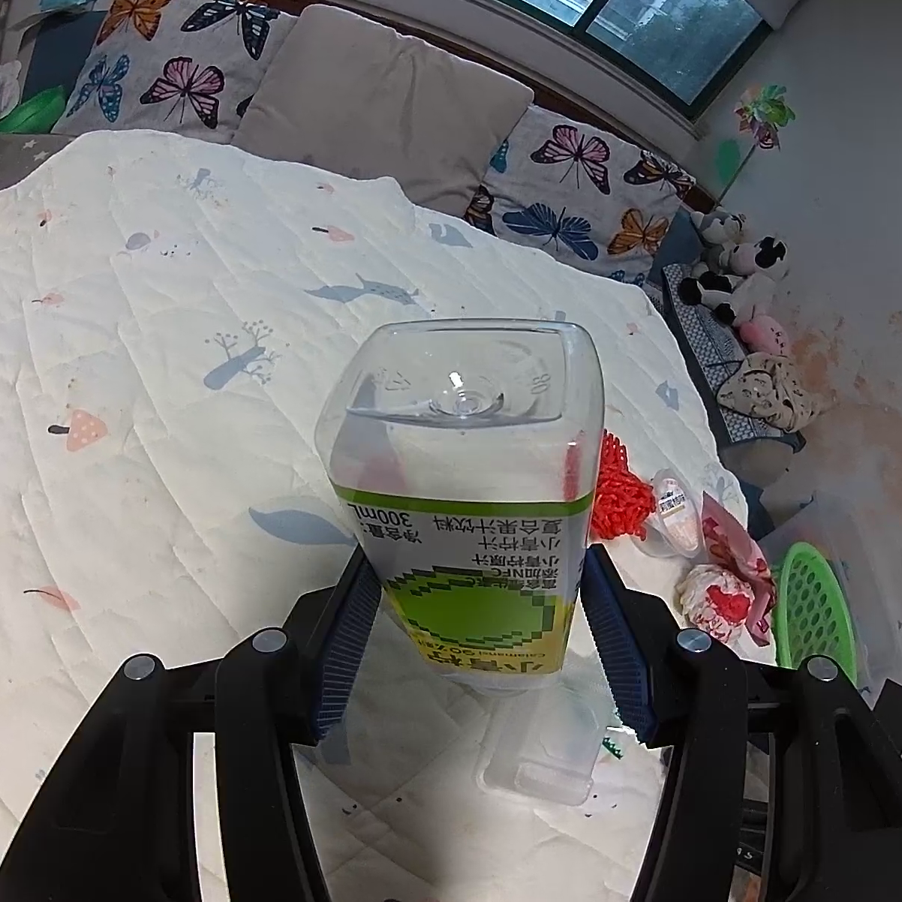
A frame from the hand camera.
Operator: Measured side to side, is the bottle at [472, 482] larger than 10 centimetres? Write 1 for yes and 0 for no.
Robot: 0
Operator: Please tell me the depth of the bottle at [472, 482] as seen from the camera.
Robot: It's roughly 0.079 metres from the lens.
